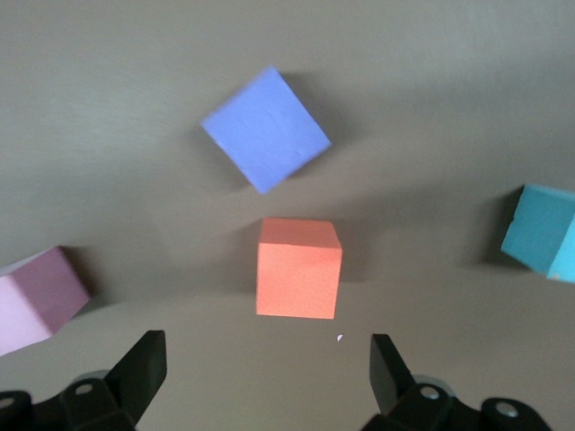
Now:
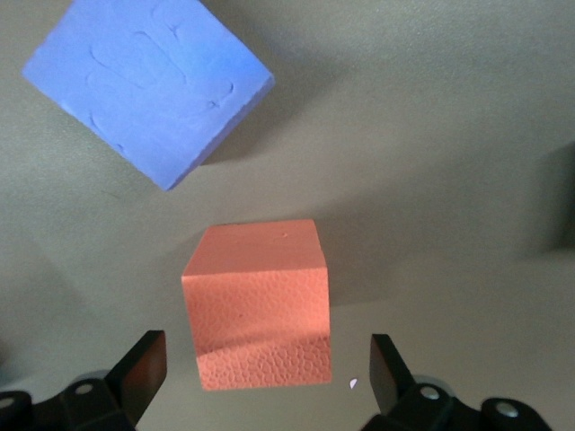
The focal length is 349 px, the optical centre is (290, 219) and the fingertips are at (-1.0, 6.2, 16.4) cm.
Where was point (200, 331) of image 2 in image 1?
[262, 277]
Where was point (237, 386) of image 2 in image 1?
[277, 313]
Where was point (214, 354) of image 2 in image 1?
[268, 291]
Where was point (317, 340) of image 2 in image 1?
[329, 291]
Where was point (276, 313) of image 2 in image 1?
[308, 272]
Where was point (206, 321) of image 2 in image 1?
[266, 271]
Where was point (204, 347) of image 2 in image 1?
[262, 286]
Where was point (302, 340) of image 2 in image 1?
[320, 290]
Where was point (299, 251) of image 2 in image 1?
[325, 239]
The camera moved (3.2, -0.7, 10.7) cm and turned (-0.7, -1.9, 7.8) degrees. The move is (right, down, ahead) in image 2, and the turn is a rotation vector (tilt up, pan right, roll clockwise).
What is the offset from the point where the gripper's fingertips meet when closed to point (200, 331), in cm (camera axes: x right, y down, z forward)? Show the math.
Match in image 1: (262, 277)
Lens distortion: small
Corrected for the turn = (262, 277) rotated by (0.7, 1.9, -7.8) degrees = (281, 275)
Parallax in x = 281 - 200 = 81 px
Pixels from centre = 281 - 290 = -9 px
Depth = (focal length × move right - pixels from centre × move ahead) / parallax = (349 × 3.2 - (-9) × 10.7) / 81 = (1116.8 - (-96.3)) / 81 = 1213.1 / 81 = 15.0 cm
Right of the camera = (x - centre x) × depth / focal length = (200 - 290) × 15.0 / 349 = -3.9 cm
Down from the camera = (y - centre y) × depth / focal length = (331 - 219) × 15.0 / 349 = 4.8 cm
Offset = (right, down, depth) - fingertips = (-3.9, 4.8, 15.0) - (-1.0, 6.2, 16.4) = (-2.9, -1.4, -1.4) cm
If I closed now, would that point be between the fingertips? maybe
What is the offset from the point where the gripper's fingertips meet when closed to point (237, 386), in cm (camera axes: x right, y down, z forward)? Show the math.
Match in image 1: (277, 313)
Lens distortion: small
Corrected for the turn = (277, 313) rotated by (0.7, 1.9, -7.8) degrees = (301, 309)
Parallax in y = 309 - 386 = -77 px
Pixels from centre = 309 - 219 = 90 px
Depth = (focal length × move down - pixels from centre × move ahead) / parallax = (349 × (-0.7) - 90 × 10.7) / (-77) = (-244.3 - 963) / (-77) = -1207.3 / (-77) = 15.7 cm
Right of the camera = (x - centre x) × depth / focal length = (237 - 290) × 15.7 / 349 = -2.4 cm
Down from the camera = (y - centre y) × depth / focal length = (386 - 219) × 15.7 / 349 = 7.5 cm
Offset = (right, down, depth) - fingertips = (-2.4, 7.5, 15.7) - (-1.0, 6.2, 16.4) = (-1.4, 1.3, -0.7) cm
If I closed now, would that point be between the fingertips? maybe
